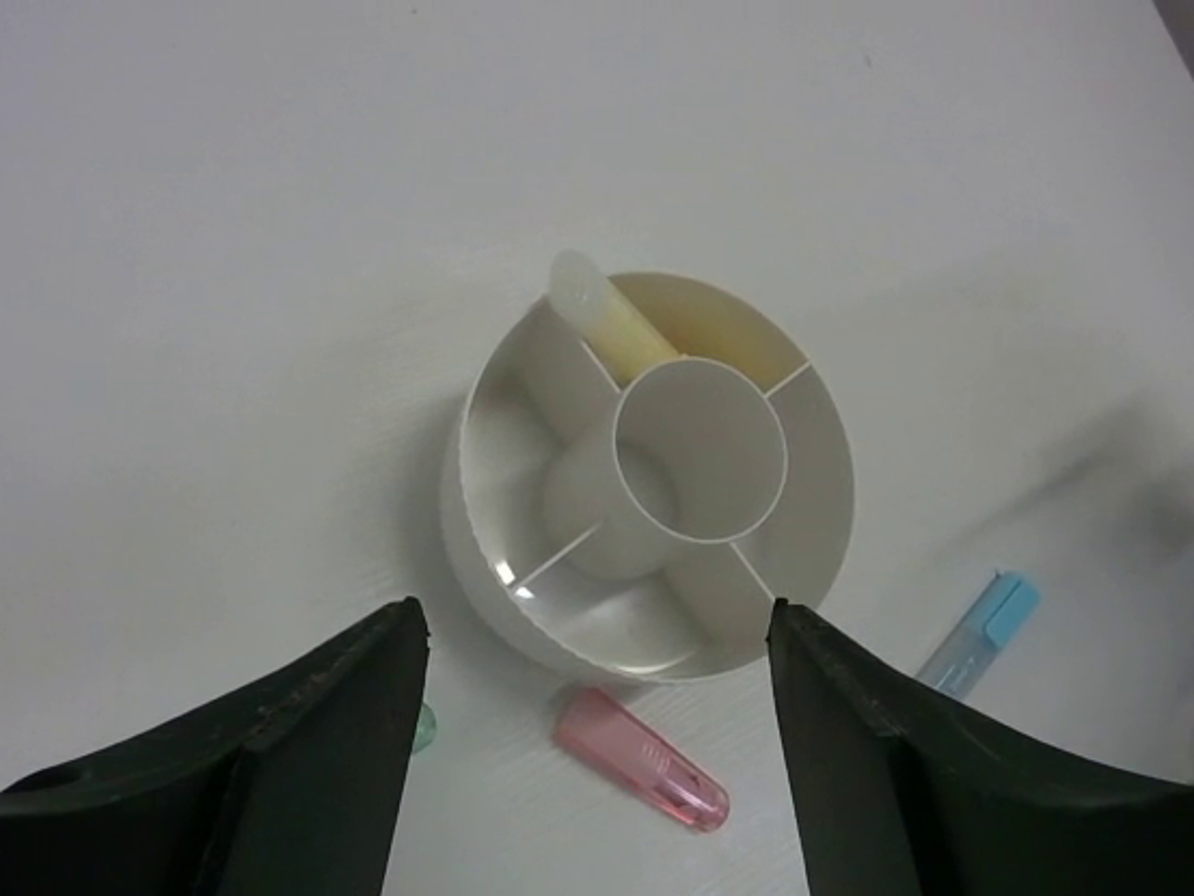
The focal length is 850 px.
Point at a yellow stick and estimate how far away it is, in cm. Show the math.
Position in the image: (614, 324)
Opposite edges: (580, 338), (626, 298)
Apparent size = √((626 - 580)² + (338 - 298)²) = 61 px
True size ≈ 2.2 cm
Distance = focal length · true size / apparent size = 850 · 2.2 / 61 = 30.7 cm
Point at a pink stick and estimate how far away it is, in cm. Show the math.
Position in the image: (644, 761)
Opposite edges: (564, 708), (726, 816)
Apparent size = √((726 - 564)² + (816 - 708)²) = 195 px
True size ≈ 8.7 cm
Distance = focal length · true size / apparent size = 850 · 8.7 / 195 = 37.9 cm
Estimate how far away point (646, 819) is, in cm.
36.1
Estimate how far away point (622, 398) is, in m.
0.267
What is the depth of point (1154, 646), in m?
0.476
